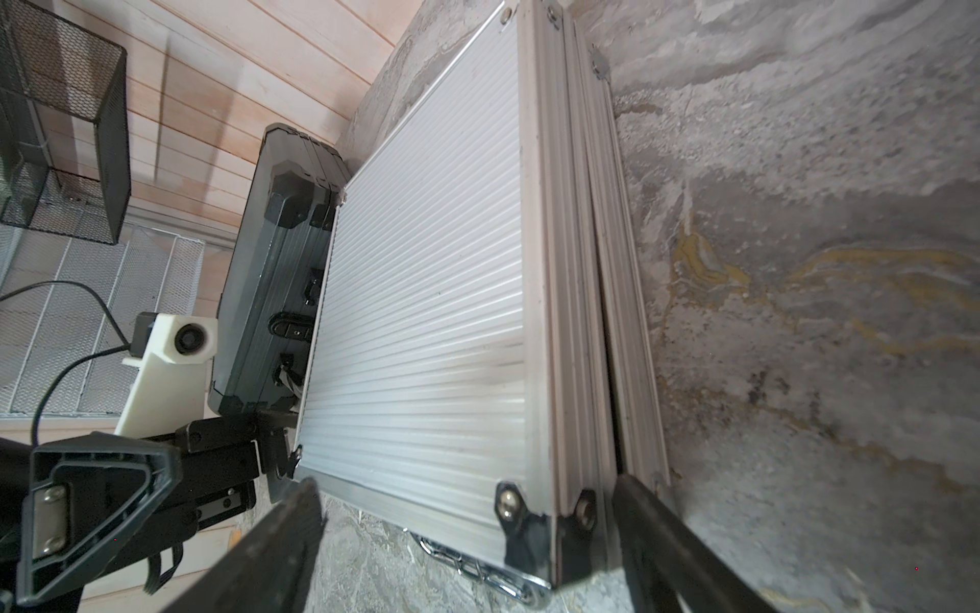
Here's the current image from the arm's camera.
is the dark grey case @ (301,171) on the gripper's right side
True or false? False.
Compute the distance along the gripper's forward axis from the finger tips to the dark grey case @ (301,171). 12.1 in.
